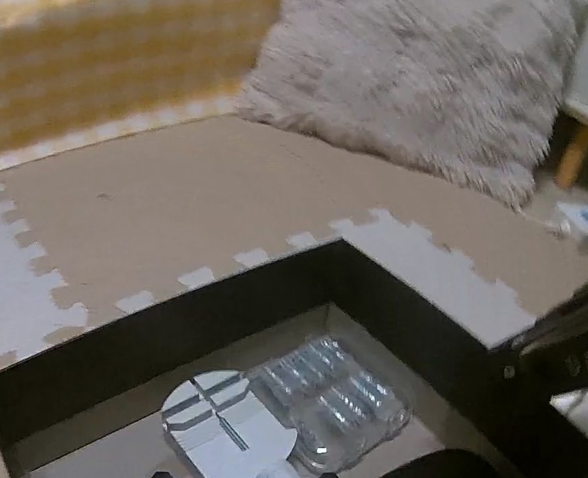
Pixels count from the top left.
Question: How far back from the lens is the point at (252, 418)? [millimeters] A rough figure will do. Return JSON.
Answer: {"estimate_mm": 230}

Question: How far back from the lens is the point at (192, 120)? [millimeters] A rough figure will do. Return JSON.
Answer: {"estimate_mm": 620}

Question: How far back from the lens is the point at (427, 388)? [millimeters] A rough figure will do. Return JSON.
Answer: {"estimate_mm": 252}

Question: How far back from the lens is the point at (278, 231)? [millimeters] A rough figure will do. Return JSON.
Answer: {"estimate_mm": 412}

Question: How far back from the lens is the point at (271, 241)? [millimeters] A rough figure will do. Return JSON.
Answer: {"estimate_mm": 398}

